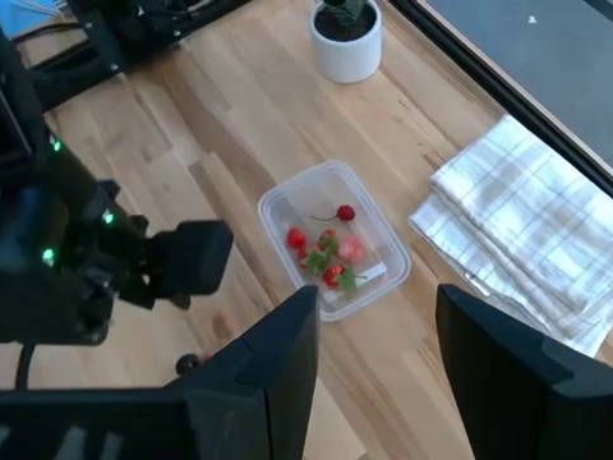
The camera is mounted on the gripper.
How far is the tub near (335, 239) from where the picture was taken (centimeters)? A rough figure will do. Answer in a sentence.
Measured from the camera, the tub near (335, 239) is 51 cm away.
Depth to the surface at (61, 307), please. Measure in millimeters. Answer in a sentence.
Measured from the camera, the surface at (61, 307) is 256 mm away.
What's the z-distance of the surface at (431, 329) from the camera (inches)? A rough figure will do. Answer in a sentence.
The depth of the surface at (431, 329) is 18 in.
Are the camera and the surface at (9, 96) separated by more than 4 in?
yes
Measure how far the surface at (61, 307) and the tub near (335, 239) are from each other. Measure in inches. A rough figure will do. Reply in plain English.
Straight-line distance, the surface at (61, 307) to the tub near (335, 239): 12 in.
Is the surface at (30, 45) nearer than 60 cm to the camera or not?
no
